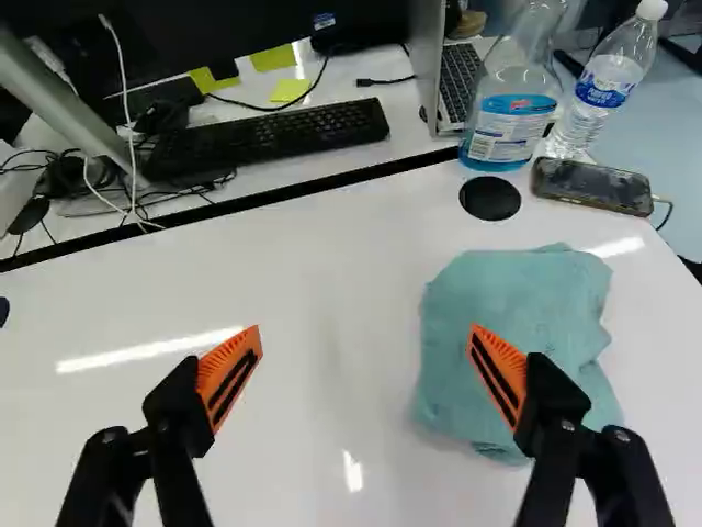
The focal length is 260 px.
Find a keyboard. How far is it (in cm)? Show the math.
Position in the image: (274, 133)
Edge pixels: (148, 159), (384, 116)
Apparent span = √((384 − 148)² + (159 − 116)²) = 240 px
Actual span ≈ 43.4 cm
Depth = focal length × actual span ÷ apparent span = 260 × 43.4 ÷ 240 = 47.0 cm
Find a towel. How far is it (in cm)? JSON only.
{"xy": [531, 314], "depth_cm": 27.6}
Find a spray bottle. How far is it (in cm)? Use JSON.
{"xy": [510, 110], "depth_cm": 33.7}
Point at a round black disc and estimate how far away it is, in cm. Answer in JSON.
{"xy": [489, 198], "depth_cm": 40.3}
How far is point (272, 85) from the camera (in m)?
0.602
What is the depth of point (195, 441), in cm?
11.3
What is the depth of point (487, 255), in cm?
33.8
